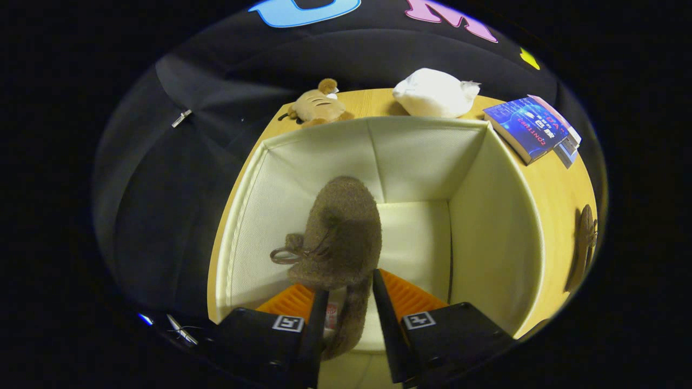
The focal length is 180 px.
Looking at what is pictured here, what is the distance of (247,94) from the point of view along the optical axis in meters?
0.50

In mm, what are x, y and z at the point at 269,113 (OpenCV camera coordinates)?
(-352, -440, 627)

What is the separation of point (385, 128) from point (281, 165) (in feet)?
0.36

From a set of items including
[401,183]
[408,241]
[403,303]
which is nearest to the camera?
[403,303]

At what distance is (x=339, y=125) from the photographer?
13.1 centimetres

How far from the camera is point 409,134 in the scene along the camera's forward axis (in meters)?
0.13

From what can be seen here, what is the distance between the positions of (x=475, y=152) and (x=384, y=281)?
0.510 ft

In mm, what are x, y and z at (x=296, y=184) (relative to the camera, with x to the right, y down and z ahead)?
(-60, -22, 190)

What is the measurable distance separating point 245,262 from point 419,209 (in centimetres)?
22.8

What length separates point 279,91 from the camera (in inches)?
20.53

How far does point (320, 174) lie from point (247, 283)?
14.7 cm

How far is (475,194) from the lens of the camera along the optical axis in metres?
0.15

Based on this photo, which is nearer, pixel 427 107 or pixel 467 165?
pixel 467 165

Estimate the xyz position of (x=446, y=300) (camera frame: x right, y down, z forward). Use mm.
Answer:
(128, 150, 175)

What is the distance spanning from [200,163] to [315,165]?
759 millimetres

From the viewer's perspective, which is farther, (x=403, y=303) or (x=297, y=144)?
(x=297, y=144)

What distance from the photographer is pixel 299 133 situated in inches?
5.48

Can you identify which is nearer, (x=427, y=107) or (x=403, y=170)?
(x=403, y=170)

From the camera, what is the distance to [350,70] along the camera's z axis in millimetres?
432

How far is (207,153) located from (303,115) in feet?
1.95

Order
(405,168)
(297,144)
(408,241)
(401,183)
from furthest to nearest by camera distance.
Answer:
(408,241) > (401,183) > (405,168) > (297,144)

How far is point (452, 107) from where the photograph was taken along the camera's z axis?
249 mm

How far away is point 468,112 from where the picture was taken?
32.4cm
